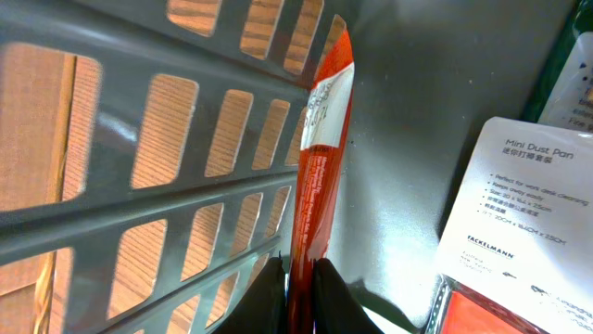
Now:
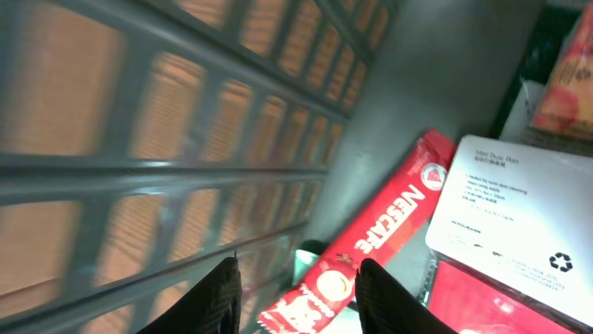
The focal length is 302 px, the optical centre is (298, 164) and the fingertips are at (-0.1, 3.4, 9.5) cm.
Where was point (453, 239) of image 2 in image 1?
[473, 264]
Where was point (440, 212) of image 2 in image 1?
[454, 225]
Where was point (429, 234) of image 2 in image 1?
[439, 253]
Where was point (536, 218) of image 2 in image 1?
out of view
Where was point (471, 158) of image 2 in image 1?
[498, 150]
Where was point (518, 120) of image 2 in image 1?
[569, 91]
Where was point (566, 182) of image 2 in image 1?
out of view
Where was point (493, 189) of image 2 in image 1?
[533, 197]
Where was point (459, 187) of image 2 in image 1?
[480, 192]
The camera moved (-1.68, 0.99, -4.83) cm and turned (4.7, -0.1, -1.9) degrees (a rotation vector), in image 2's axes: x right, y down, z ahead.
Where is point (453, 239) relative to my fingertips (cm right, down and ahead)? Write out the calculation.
Match in image 1: (473, 264)
Lens distortion: small
Corrected for the turn = (473, 264) rotated by (-4.7, 0.1, 1.9) degrees = (475, 298)
Shift in y = 298 - 239 = 59 px
Pixels from centre = 298 - 164 = 134 px
Depth = (focal length * move down - pixels from centre * move ahead) / shift = (302 * 0.99 - 134 * (-4.83)) / 59 = (298.98 - (-647.22)) / 59 = 946.2 / 59 = 16.0 cm
Right of the camera = (x - centre x) * depth / focal length = (453 - 298) * 16.0 / 302 = 8.2 cm
Down from the camera = (y - centre y) * depth / focal length = (239 - 164) * 16.0 / 302 = 4.0 cm
Offset = (right, down, depth) - fingertips = (8.2, 4.0, 16.0) - (-0.1, 3.4, 9.5) = (8.3, 0.6, 6.5) cm
If I closed now, would that point be between the fingertips? no
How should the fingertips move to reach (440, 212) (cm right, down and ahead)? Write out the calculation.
Match in image 1: (454, 225)
Lens distortion: small
Corrected for the turn = (454, 225) rotated by (-4.7, 0.1, 1.9) degrees = (455, 257)
Shift in y = 257 - 212 = 45 px
Pixels from centre = 257 - 164 = 93 px
Depth = (focal length * move down - pixels from centre * move ahead) / shift = (302 * 0.99 - 93 * (-4.83)) / 45 = (298.98 - (-449.19)) / 45 = 748.17 / 45 = 16.6 cm
Right of the camera = (x - centre x) * depth / focal length = (440 - 298) * 16.6 / 302 = 7.8 cm
Down from the camera = (y - centre y) * depth / focal length = (212 - 164) * 16.6 / 302 = 2.6 cm
Offset = (right, down, depth) - fingertips = (7.8, 2.6, 16.6) - (-0.1, 3.4, 9.5) = (7.9, -0.8, 7.1) cm
If I closed now, would that point be between the fingertips? no
